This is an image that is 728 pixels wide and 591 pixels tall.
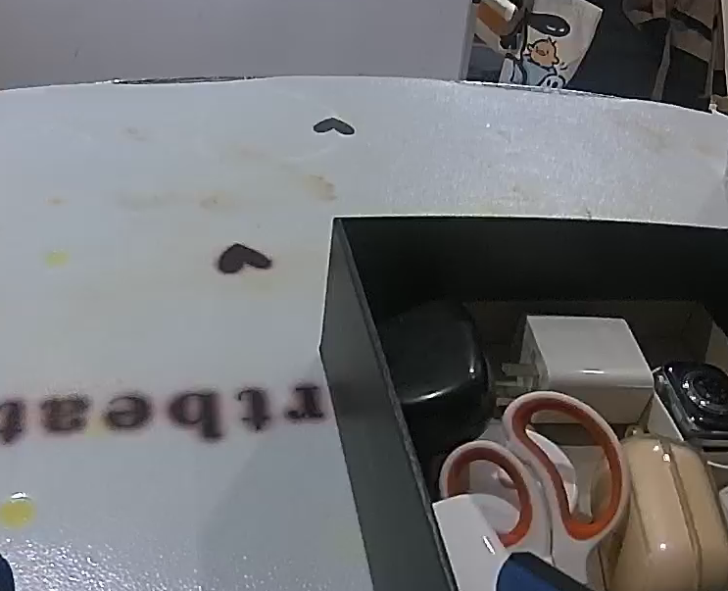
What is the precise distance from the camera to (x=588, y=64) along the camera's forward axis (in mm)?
1230

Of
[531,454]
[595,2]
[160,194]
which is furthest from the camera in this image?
[595,2]

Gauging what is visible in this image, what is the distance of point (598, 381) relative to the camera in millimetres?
284

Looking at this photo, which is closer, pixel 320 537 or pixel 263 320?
pixel 320 537

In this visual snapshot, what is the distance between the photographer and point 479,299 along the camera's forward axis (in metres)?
0.314

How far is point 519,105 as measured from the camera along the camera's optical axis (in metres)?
0.579

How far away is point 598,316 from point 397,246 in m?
0.112

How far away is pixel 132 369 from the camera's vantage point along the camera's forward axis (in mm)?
294

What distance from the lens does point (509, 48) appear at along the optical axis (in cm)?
128.3

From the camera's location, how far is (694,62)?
4.252 ft

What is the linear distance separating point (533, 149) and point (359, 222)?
276 mm

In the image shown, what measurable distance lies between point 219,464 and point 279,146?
26.0cm

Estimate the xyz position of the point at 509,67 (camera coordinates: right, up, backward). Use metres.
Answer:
(0.277, 0.426, -1.301)

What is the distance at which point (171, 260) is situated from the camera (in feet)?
1.174

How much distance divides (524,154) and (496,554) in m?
0.360

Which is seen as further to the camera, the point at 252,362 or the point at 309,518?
the point at 252,362

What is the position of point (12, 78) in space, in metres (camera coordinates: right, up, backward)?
(-0.570, 0.380, -1.086)
